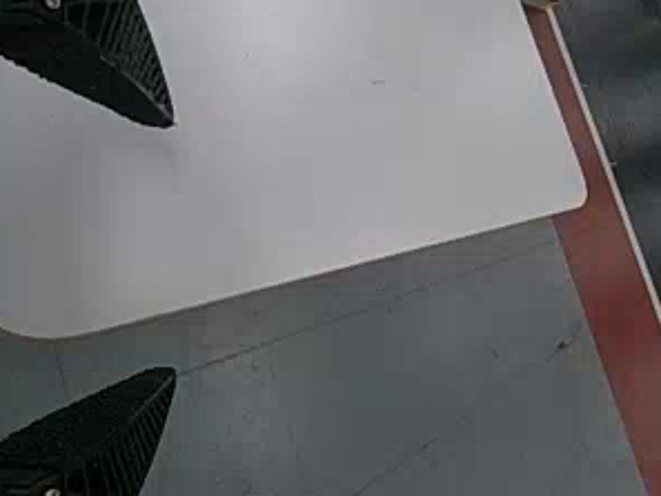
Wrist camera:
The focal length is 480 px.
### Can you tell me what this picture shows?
Two black, ridged gripper fingers reach in from the left over a smooth white panel with rounded corners and a scuffed grey surface bordered by a reddish strip.

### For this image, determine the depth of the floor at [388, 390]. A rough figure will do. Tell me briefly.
Looking through the camera, the floor at [388, 390] is about 1.4 metres away.

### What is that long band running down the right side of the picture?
A reddish-brown strip with a pale edge

